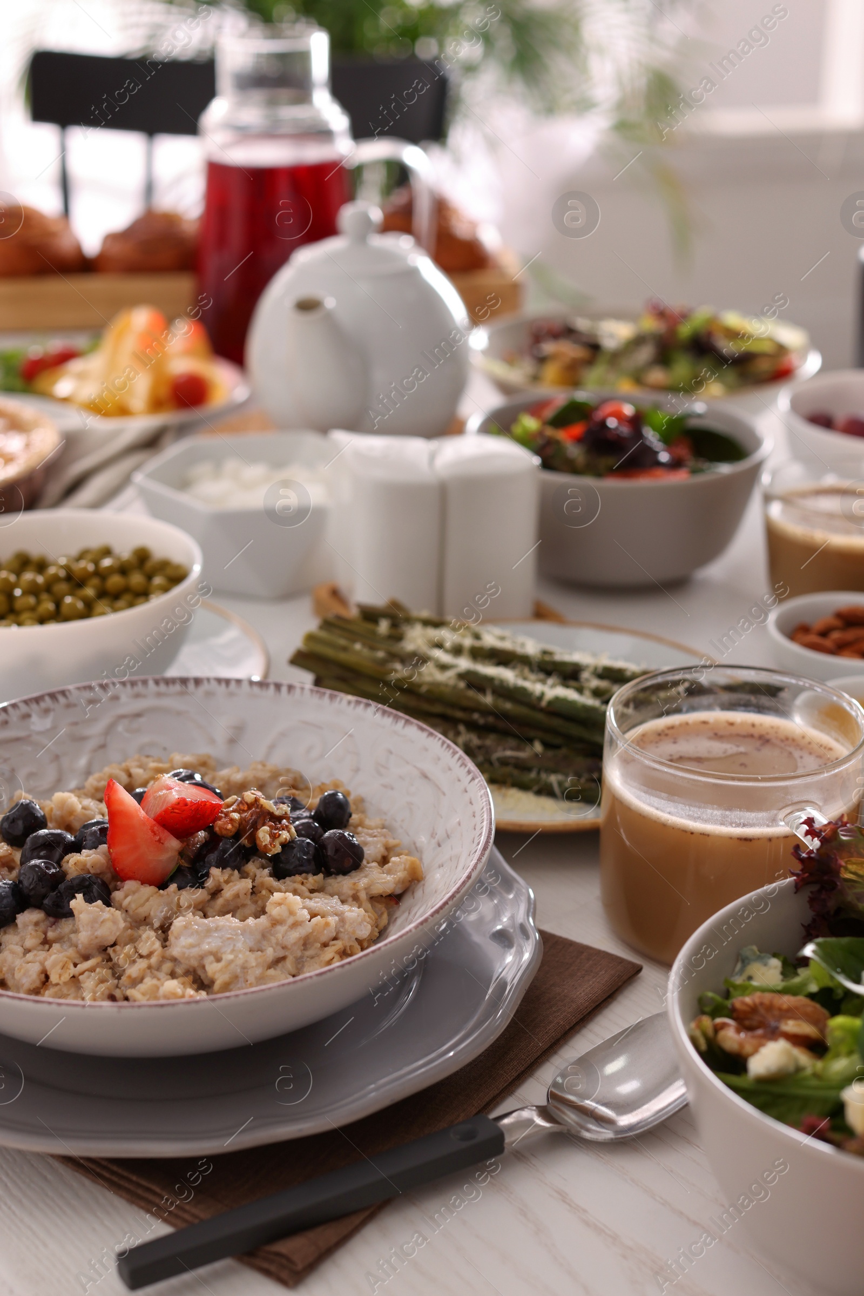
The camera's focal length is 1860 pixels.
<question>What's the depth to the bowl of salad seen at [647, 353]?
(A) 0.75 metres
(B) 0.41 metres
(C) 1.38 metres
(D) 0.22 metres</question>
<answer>(C) 1.38 metres</answer>
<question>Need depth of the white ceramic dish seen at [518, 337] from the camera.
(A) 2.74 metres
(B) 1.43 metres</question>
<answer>(B) 1.43 metres</answer>
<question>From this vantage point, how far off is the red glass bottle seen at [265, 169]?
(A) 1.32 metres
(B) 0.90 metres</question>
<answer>(A) 1.32 metres</answer>
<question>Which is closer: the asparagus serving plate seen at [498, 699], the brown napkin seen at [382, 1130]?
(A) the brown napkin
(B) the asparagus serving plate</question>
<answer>(A) the brown napkin</answer>
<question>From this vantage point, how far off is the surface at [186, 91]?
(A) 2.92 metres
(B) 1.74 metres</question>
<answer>(B) 1.74 metres</answer>
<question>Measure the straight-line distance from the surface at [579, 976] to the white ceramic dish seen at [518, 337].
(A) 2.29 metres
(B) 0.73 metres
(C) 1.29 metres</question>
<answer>(B) 0.73 metres</answer>
